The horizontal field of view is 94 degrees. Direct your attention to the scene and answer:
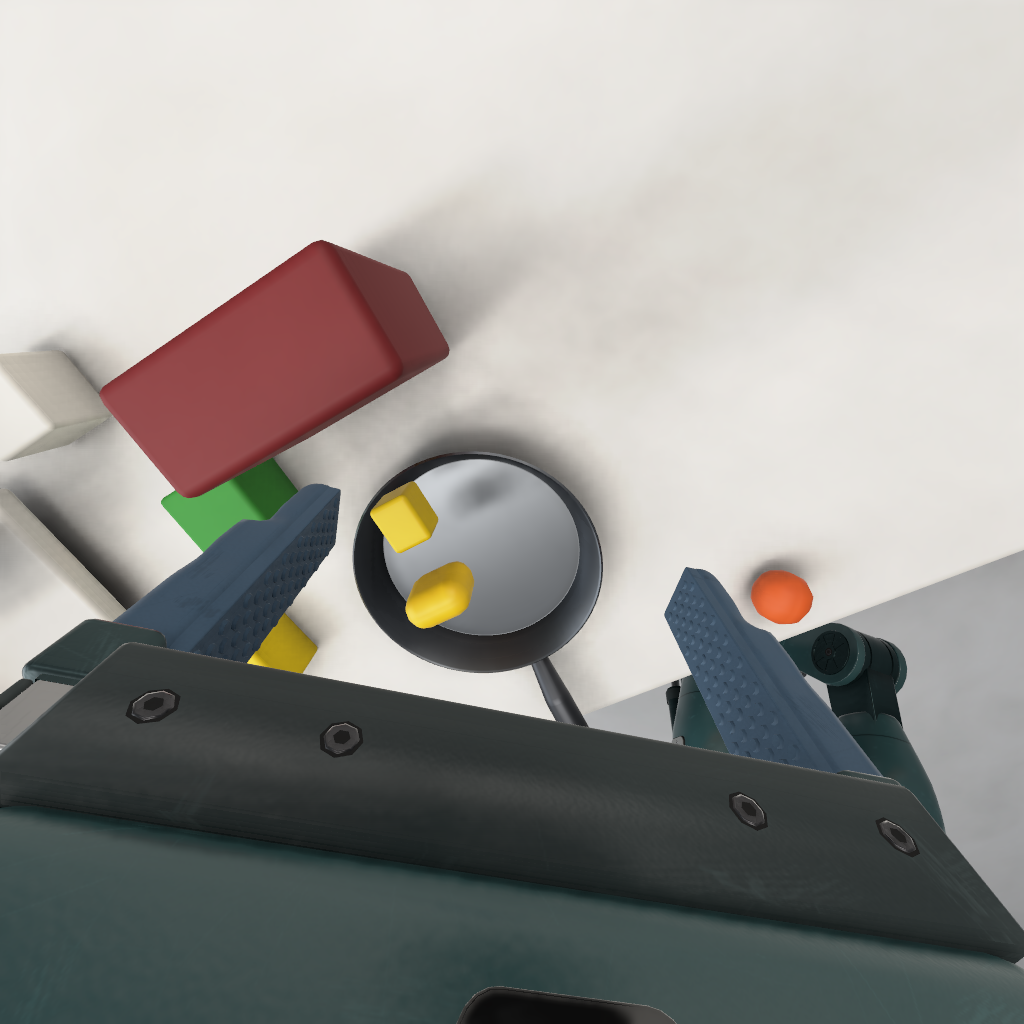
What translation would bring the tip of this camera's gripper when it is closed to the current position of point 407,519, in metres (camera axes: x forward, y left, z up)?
(0.107, 0.057, 0.010)

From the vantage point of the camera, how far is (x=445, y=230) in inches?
11.70

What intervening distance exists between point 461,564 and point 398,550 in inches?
1.44

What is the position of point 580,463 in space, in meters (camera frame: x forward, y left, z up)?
(0.351, -0.051, 0.036)

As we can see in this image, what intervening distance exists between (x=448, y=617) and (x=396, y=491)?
0.077 m

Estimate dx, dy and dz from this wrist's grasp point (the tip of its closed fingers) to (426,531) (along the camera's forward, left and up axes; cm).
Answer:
(11.0, 4.7, 0.3)

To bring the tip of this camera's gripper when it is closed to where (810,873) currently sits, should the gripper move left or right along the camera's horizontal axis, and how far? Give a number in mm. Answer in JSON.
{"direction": "right", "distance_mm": 34}

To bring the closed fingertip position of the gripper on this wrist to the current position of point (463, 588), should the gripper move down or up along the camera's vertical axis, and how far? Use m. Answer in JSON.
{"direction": "down", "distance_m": 0.027}

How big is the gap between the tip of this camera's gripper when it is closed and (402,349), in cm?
10.3

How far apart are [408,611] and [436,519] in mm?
57

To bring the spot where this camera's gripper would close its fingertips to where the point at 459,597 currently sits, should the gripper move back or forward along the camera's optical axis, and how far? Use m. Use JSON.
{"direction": "forward", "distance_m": 0.099}

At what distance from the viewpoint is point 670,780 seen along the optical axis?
0.060 meters

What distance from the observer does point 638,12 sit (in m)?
0.256

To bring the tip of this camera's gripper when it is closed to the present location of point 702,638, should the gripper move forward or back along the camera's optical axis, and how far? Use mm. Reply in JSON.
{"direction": "back", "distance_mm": 18}

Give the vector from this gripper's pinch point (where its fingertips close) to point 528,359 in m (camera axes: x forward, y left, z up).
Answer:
(0.172, -0.011, 0.119)

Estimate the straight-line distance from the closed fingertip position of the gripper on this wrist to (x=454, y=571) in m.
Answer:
0.118

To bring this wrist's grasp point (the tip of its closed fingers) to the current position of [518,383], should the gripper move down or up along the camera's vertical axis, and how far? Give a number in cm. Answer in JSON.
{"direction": "up", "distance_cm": 10.4}

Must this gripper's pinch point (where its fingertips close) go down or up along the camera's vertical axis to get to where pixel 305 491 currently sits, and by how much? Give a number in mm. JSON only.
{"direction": "up", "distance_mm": 20}

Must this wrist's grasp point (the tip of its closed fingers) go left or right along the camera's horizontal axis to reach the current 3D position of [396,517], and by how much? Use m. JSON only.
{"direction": "left", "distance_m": 0.063}

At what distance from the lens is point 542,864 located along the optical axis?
4.7 centimetres
